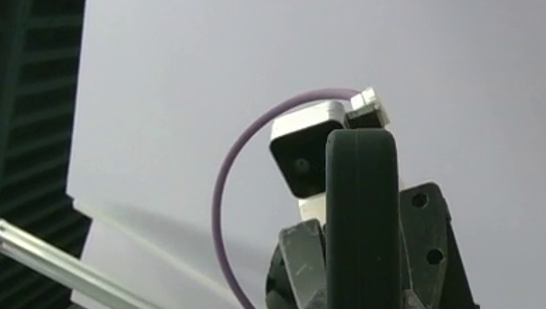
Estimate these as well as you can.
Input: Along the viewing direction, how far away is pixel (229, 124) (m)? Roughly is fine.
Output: 0.90 metres
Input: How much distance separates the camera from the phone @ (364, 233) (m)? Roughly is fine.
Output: 0.11 metres
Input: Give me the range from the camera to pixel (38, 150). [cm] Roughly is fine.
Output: 312 centimetres
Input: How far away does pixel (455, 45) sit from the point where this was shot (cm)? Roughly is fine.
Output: 70 centimetres
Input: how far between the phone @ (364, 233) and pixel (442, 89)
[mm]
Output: 654 millimetres
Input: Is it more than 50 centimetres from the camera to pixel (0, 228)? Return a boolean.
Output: true
